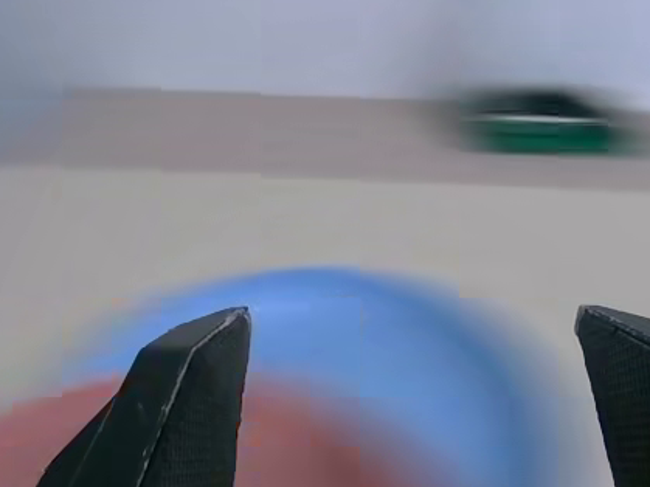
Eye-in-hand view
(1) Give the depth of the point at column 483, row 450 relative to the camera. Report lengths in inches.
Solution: The camera is 8.9 in from the point at column 483, row 450.
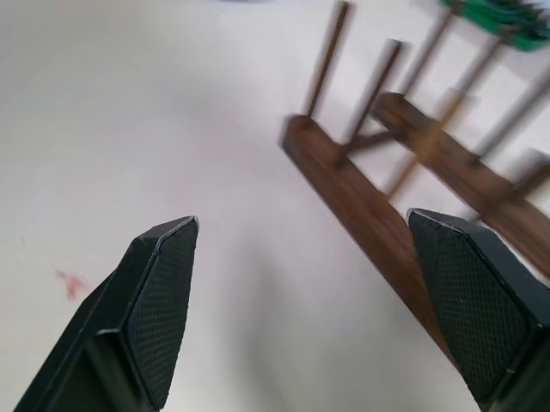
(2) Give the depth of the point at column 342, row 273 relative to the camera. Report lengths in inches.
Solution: The camera is 7.5 in from the point at column 342, row 273.
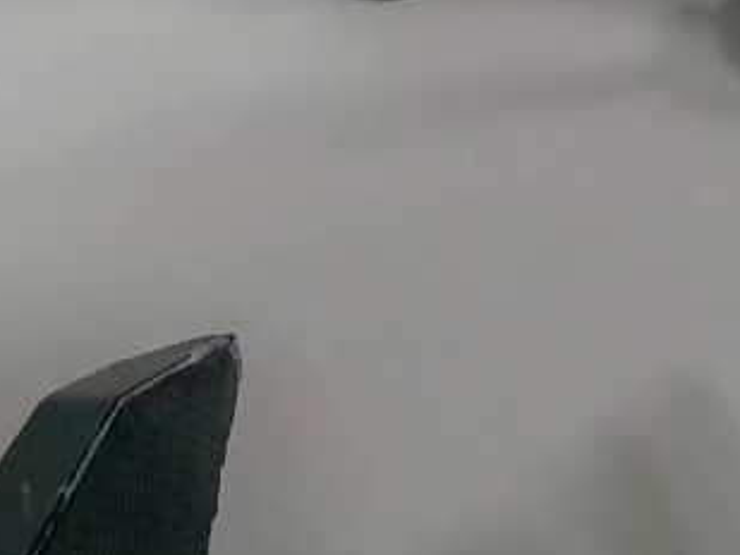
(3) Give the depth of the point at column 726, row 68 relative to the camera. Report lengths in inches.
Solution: The camera is 6.5 in from the point at column 726, row 68.
